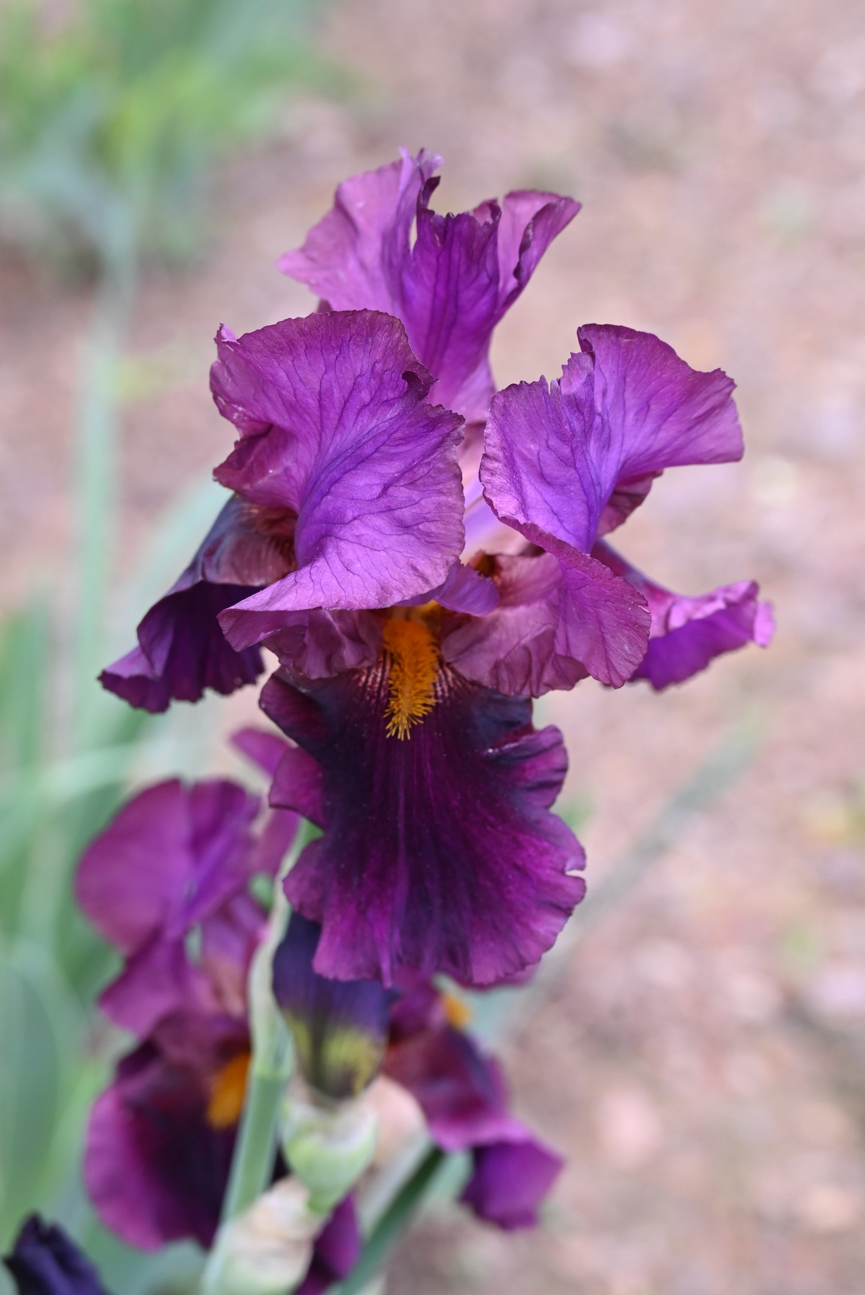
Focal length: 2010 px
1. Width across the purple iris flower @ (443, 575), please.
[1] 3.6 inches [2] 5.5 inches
1
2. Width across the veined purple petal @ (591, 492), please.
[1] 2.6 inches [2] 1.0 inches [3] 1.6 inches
3
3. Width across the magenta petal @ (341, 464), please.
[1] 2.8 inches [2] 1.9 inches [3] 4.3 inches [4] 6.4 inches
2
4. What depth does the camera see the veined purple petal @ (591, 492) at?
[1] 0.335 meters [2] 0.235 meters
1
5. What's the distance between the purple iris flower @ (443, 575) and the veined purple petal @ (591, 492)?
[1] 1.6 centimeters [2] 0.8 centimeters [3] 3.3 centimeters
3
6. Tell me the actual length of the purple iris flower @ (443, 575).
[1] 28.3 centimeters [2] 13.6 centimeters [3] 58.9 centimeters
2
